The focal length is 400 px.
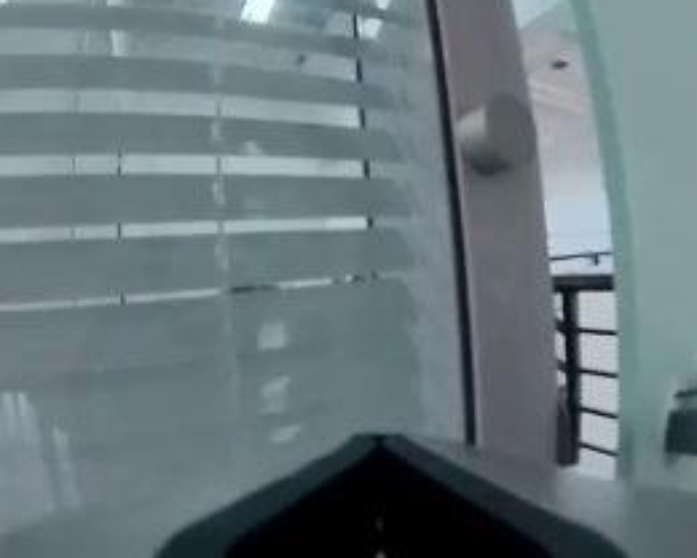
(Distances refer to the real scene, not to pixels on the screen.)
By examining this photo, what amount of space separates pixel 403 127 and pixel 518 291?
8.4 centimetres

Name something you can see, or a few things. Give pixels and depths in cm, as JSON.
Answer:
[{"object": "round fitting", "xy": [489, 138], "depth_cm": 14.4}]

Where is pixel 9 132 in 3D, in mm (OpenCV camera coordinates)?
(-105, -43, 98)

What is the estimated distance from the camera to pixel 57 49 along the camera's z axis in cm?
10.2

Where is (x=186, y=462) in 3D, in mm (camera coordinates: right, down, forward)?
(-53, 61, 122)

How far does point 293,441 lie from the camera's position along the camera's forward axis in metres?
0.136

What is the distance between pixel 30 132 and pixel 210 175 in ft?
0.195

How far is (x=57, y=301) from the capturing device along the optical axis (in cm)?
10.5

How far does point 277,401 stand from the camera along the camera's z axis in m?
0.133

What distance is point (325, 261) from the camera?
0.140 meters

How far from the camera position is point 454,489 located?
7.7cm

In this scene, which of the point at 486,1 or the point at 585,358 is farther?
the point at 585,358

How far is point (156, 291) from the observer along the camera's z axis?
0.117 metres

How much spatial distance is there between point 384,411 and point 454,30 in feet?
0.532

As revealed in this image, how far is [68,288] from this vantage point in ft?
0.350

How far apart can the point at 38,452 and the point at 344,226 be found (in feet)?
0.413

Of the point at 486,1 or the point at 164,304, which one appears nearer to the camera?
the point at 164,304

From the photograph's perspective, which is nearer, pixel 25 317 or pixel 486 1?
pixel 25 317
